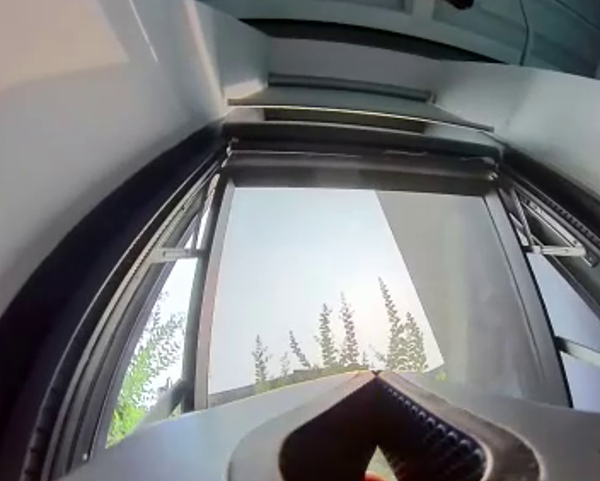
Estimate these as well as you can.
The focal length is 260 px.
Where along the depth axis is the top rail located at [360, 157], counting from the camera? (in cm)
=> around 52 centimeters
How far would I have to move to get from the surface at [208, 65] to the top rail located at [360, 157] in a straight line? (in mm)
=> around 360 millimeters
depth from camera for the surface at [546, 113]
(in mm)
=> around 387 millimeters
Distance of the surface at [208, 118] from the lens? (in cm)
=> around 53 centimeters
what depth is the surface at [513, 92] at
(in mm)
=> around 490 millimeters
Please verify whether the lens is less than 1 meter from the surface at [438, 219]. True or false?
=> true
